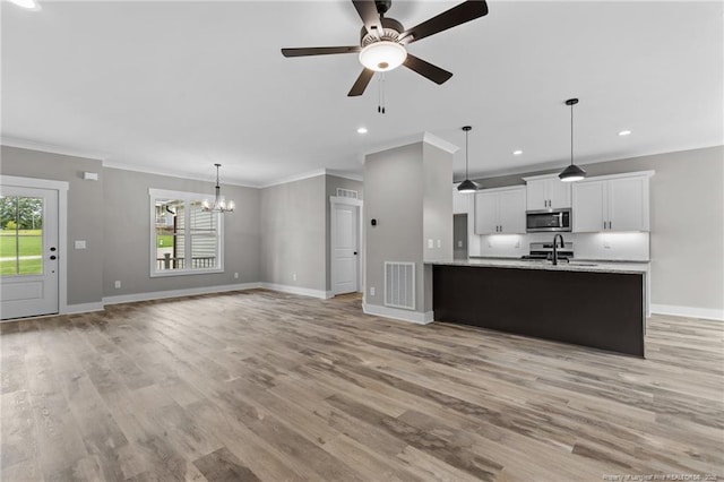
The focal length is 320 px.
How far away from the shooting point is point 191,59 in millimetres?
2838

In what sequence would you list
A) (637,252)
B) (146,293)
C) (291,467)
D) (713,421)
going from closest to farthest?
(291,467), (713,421), (637,252), (146,293)

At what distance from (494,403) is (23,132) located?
22.8 ft

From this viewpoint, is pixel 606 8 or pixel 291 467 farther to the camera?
pixel 606 8

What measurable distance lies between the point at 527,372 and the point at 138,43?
174 inches

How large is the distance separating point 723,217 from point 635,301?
329 cm

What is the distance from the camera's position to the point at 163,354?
3.51 meters

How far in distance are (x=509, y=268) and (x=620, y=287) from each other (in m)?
1.17

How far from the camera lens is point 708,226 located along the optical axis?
515 centimetres

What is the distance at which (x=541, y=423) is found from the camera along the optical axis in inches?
84.9

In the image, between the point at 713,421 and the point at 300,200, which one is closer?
the point at 713,421

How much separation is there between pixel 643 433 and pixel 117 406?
11.9ft

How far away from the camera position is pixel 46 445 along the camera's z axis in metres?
1.94

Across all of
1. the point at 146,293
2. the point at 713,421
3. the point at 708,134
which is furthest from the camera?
the point at 146,293

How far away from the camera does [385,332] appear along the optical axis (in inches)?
173

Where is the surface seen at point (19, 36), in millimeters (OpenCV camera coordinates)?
(-2665, -1590, 2506)

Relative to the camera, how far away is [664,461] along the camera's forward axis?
179cm

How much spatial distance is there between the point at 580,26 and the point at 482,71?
0.81 meters

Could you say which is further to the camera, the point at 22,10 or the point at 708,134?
the point at 708,134

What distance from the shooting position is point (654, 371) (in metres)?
3.04

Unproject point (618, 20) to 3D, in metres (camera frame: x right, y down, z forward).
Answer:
(1.87, -1.60, 2.35)

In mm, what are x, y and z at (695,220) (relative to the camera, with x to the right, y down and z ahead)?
(5431, -341, 5246)

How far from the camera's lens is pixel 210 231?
7.93 metres
